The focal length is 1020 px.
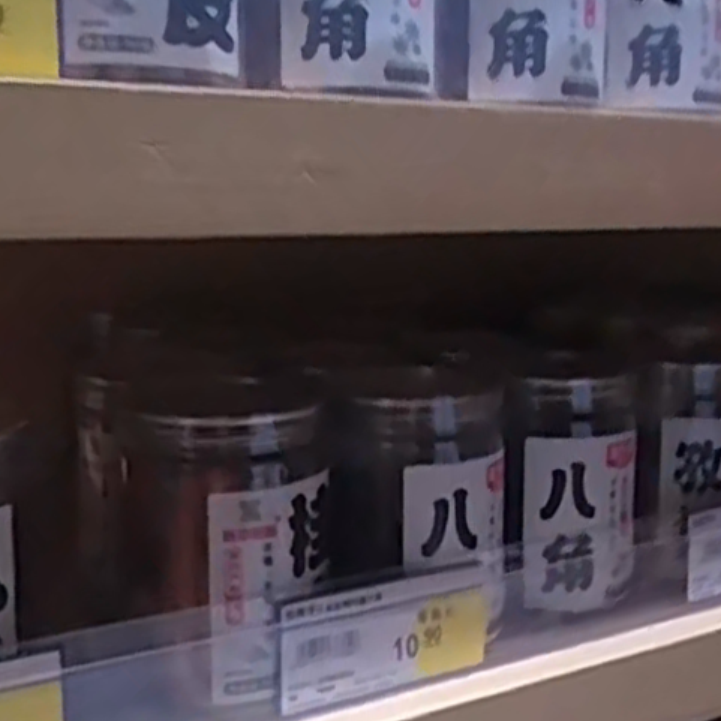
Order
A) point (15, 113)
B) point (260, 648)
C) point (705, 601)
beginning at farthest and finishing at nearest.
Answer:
1. point (705, 601)
2. point (260, 648)
3. point (15, 113)

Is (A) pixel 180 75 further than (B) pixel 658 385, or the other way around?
(B) pixel 658 385

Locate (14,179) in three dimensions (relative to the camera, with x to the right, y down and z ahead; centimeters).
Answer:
(-8.6, -4.5, 25.8)

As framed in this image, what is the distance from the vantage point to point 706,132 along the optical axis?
34.6 cm

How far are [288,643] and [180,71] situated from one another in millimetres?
184

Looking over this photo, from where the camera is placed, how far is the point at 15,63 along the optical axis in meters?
0.269

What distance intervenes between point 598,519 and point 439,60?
190 mm

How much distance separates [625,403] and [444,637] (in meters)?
0.128

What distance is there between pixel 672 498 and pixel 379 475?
0.474 feet

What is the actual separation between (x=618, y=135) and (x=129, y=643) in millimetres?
224

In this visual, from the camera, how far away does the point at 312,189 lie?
0.296 metres

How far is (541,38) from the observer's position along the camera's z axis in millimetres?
349

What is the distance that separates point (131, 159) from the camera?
269 millimetres

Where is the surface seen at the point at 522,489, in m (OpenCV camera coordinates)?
(0.064, 0.051, 0.401)

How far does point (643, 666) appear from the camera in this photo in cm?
38.5

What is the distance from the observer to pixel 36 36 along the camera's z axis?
0.271m

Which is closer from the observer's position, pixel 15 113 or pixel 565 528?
pixel 15 113

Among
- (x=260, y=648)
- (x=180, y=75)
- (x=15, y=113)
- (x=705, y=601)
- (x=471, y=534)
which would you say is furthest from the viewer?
(x=705, y=601)

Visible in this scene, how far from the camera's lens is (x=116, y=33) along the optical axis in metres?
0.287

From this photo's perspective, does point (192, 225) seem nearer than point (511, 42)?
Yes

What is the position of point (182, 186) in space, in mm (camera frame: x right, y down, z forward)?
(-48, -47, 275)

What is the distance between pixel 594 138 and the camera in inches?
13.09

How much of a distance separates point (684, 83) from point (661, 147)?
6.3cm
